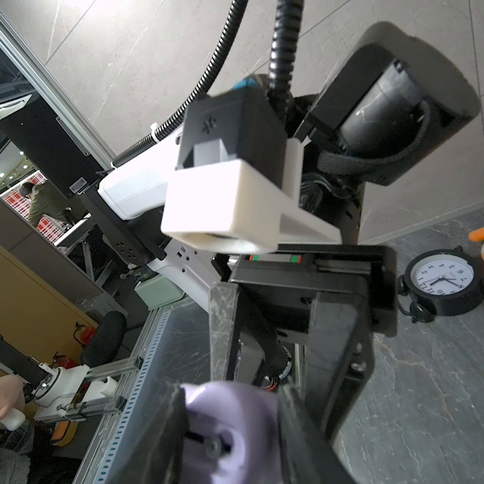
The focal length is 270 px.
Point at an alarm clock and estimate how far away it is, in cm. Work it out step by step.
Position in the image: (447, 283)
Edge pixels: (435, 250), (451, 315)
Size in the image = √((451 − 435)² + (315 − 250)²) = 67 px
Physical size ≈ 10.8 cm
Depth = focal length × physical size / size in the image = 270 × 10.8 / 67 = 43.5 cm
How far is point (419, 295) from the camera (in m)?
0.447
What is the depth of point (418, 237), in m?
0.575
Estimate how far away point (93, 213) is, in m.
0.352
